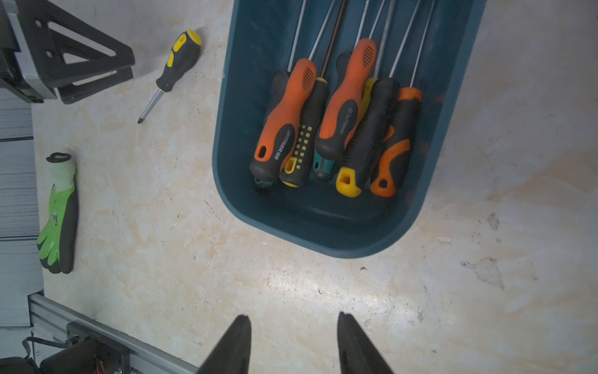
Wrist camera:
range to the teal storage box at (323,233) from gripper tips (mm): 82
